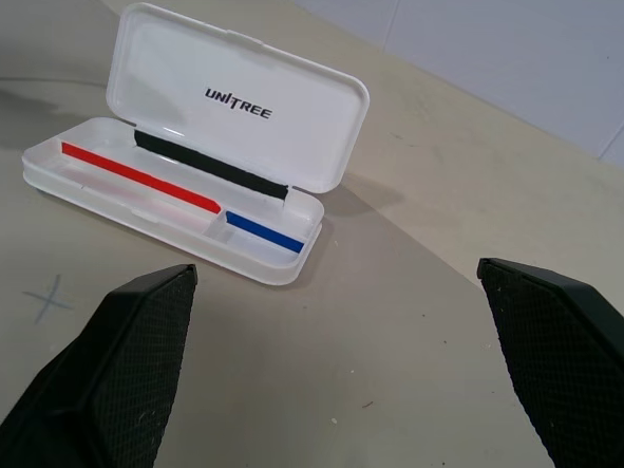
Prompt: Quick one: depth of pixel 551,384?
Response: About 2.9 inches

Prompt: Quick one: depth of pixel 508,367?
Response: About 3.5 inches

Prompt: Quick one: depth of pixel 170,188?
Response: About 11.6 inches

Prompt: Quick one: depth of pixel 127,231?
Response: About 10.9 inches

